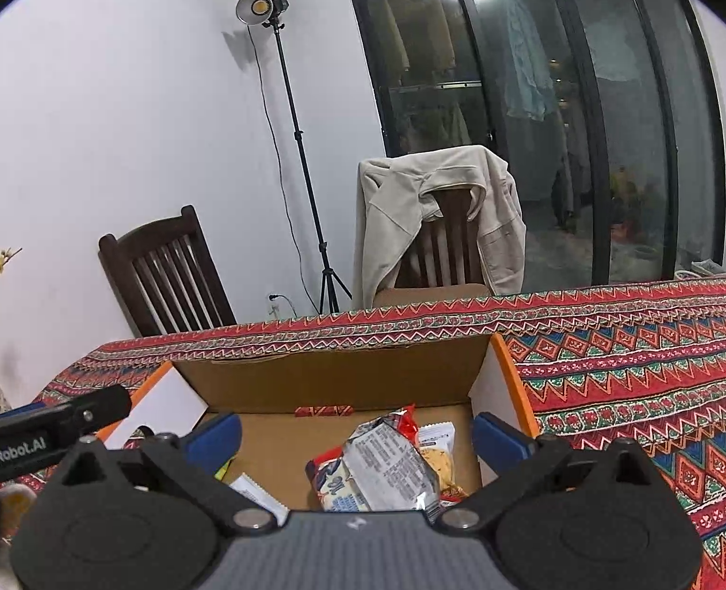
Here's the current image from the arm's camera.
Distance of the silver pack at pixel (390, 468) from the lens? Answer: about 186 millimeters
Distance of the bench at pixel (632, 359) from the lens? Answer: about 294 millimeters
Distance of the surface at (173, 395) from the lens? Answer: about 319 millimeters
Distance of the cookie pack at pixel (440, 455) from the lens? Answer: about 216 millimeters
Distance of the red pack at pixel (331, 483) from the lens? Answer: about 203 millimeters
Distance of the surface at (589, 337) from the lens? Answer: about 351 millimeters
